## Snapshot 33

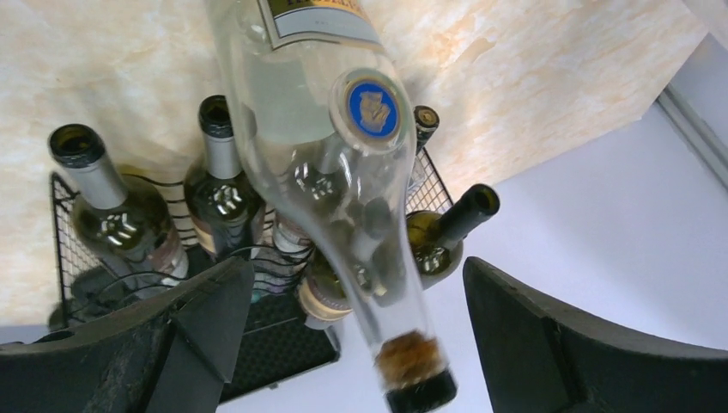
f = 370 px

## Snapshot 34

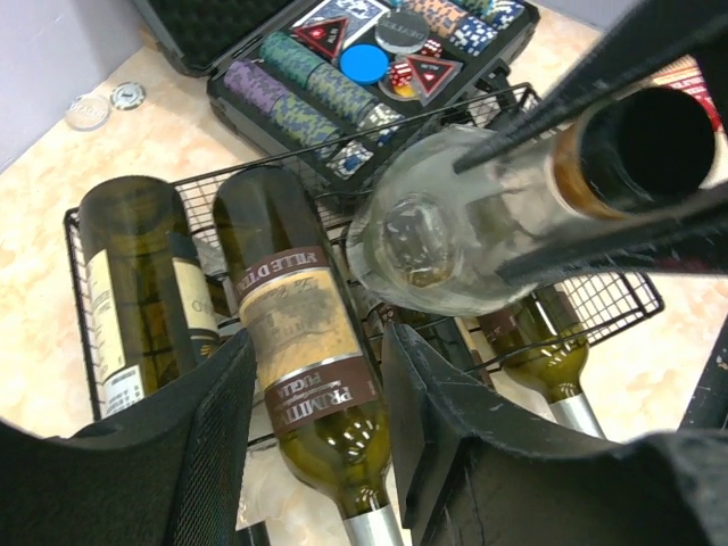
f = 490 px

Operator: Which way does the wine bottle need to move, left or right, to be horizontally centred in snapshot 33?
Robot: right
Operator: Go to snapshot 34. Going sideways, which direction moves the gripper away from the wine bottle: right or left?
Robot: right
